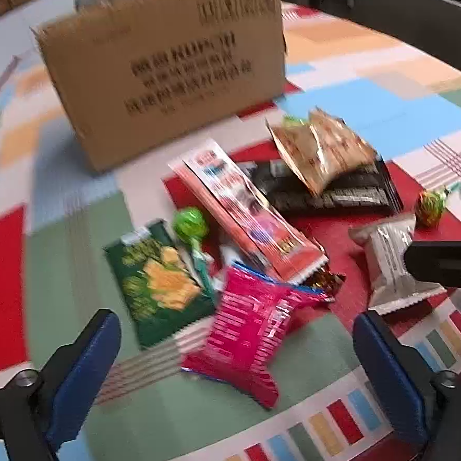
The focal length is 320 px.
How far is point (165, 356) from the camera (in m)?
0.18
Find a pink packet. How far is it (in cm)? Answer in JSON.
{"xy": [253, 336], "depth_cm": 15.1}
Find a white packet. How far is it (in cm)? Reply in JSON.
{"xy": [396, 263], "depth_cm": 17.3}
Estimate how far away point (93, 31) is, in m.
0.20
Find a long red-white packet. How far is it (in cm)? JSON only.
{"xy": [245, 216], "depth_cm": 20.0}
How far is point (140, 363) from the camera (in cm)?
17.7
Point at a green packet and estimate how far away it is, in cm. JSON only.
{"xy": [156, 284], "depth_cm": 20.1}
